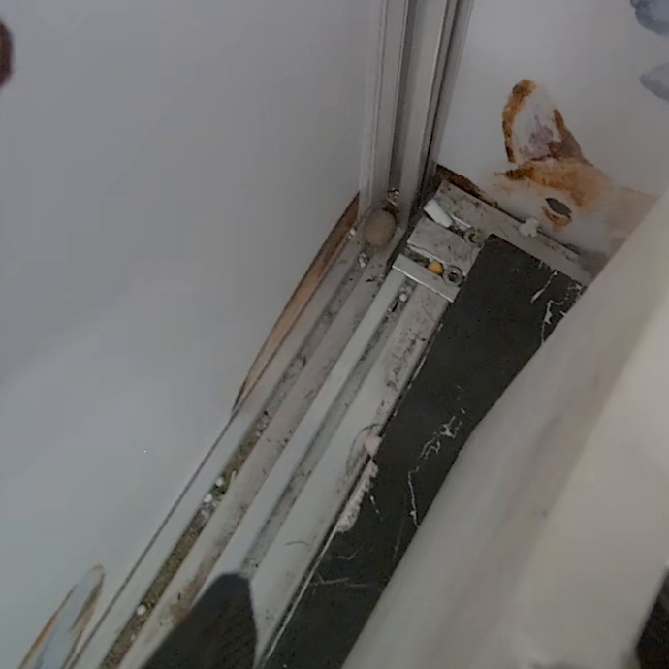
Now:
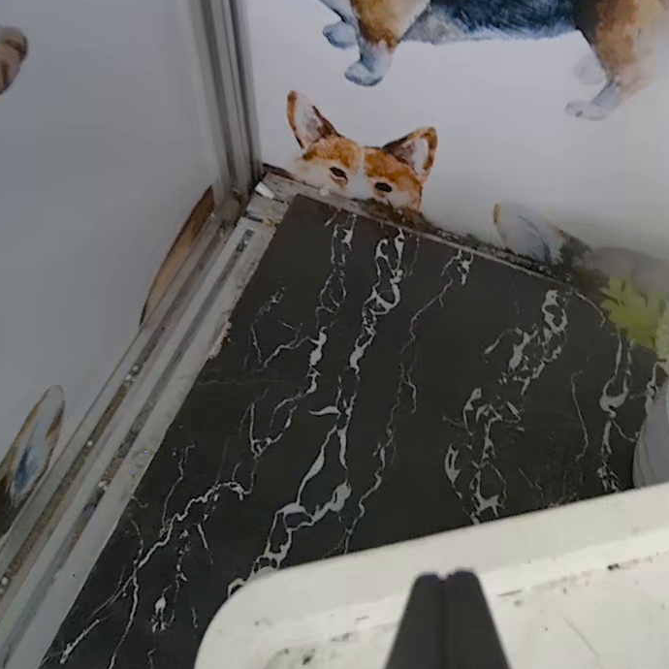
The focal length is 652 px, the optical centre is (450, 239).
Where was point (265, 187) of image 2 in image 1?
[437, 206]
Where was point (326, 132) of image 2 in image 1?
[561, 151]
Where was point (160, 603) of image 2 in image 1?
out of view
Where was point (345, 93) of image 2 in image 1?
[628, 107]
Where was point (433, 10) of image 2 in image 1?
out of view
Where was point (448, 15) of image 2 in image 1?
out of view
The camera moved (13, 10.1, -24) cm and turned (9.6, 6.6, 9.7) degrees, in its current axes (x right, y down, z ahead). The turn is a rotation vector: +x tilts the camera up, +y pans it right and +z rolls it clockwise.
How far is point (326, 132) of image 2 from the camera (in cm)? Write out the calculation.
Same point in image 1: (561, 151)
Lens distortion: small
Without the rotation = (561, 151) rotated by (-9.6, -6.6, -9.7) degrees = (477, 250)
Parallax in x = 477 - 326 = 151 px
Pixels from centre = 477 - 450 = 27 px
Depth = (focal length · move right - pixels from centre · move ahead) / parallax = (652 · 13 - 27 · (-24)) / 151 = (8476 - (-648)) / 151 = 9124 / 151 = 60.4 cm
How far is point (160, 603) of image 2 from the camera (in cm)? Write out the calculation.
Same point in image 1: out of view, so can't triangulate
Depth ≈ 42.8 cm
